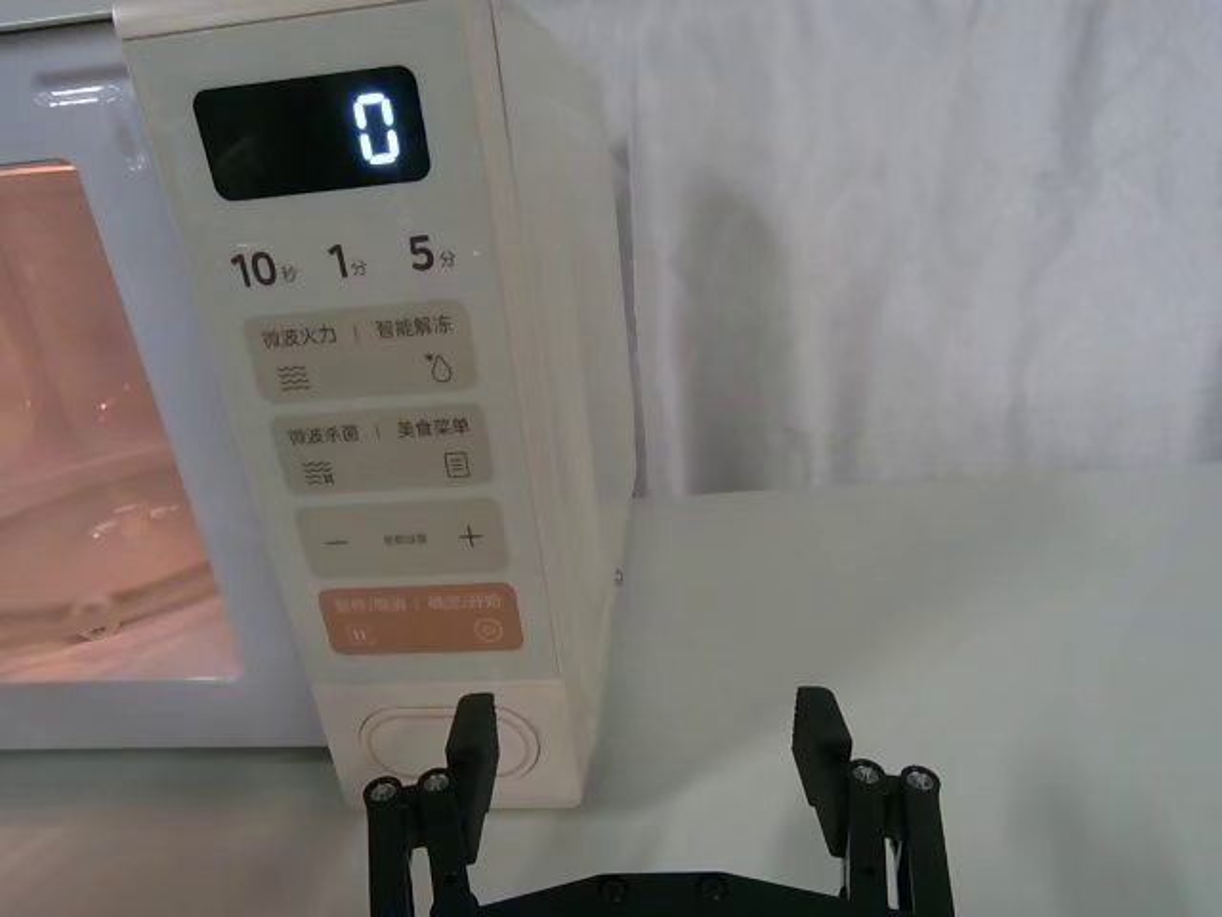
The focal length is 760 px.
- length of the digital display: 52 mm.
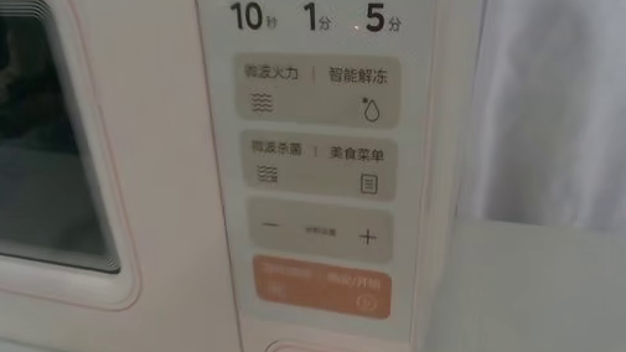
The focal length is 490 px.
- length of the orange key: 59 mm.
